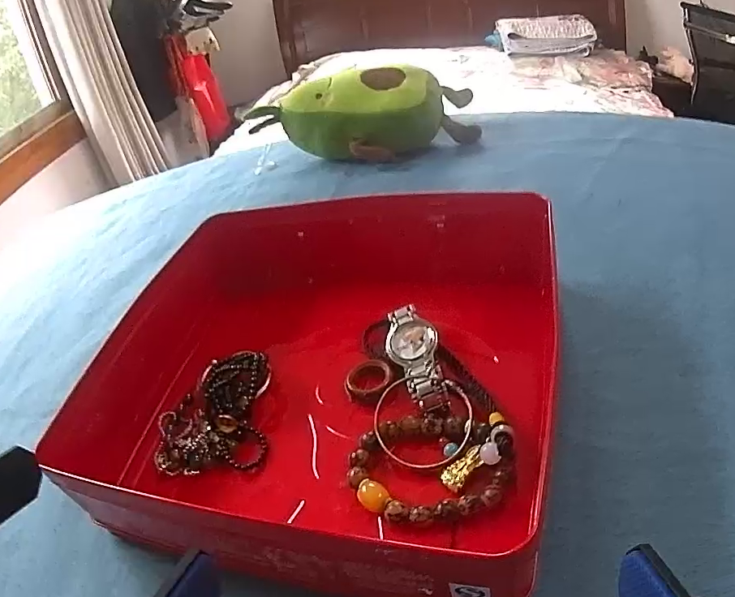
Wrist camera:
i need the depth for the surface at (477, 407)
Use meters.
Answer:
~0.250 meters
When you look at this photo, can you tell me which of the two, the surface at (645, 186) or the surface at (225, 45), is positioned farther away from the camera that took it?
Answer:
the surface at (225, 45)
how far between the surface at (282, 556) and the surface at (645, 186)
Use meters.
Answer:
~0.430 meters
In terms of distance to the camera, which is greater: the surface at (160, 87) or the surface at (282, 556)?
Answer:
the surface at (160, 87)
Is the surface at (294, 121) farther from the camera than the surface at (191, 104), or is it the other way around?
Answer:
the surface at (191, 104)
